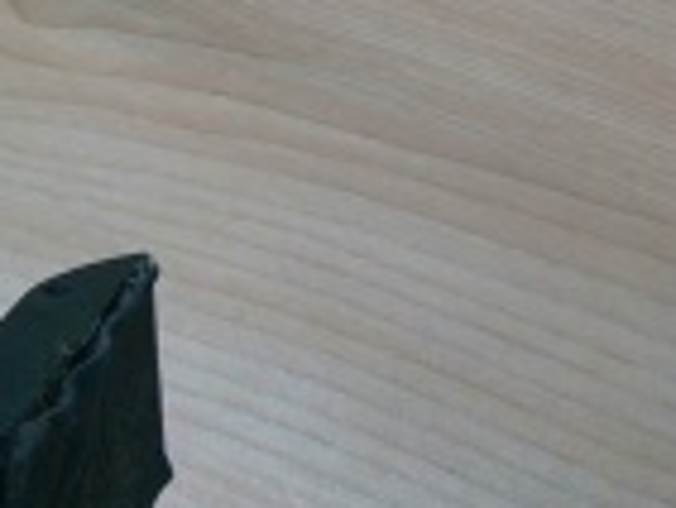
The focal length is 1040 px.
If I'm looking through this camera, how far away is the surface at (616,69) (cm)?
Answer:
22.1 cm
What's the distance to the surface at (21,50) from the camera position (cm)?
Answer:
23.6 cm
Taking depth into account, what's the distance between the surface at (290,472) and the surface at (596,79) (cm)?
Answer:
10.8 cm
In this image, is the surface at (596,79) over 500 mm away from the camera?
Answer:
no
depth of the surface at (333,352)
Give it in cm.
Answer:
18.6 cm
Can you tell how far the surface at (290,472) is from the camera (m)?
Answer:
0.173 m
